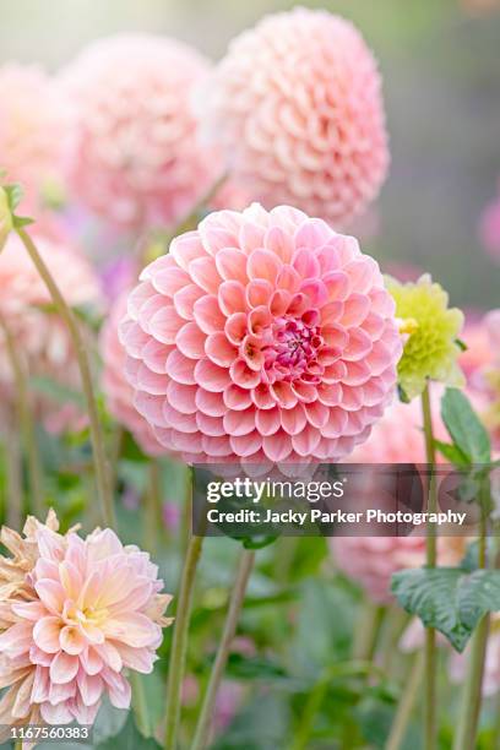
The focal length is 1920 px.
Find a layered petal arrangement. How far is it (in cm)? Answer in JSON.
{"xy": [262, 341], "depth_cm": 67.7}
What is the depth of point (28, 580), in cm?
67.5
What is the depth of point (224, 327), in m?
0.67
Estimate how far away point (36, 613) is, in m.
0.67
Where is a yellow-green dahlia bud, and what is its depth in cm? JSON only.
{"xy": [427, 335], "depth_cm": 73.3}
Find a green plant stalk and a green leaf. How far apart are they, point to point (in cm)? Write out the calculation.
Green plant stalk: pixel (429, 564), depth ≈ 77.9 cm
Green leaf: pixel (465, 427), depth ≈ 78.0 cm
Offset across the image ≈ 5.8 cm
Depth offset = 78.0 - 77.9 = 0.1 cm
Total distance = sqrt(offset across the image^2 + depth offset^2) = sqrt(5.8^2 + 0.1^2) = 5.8 cm
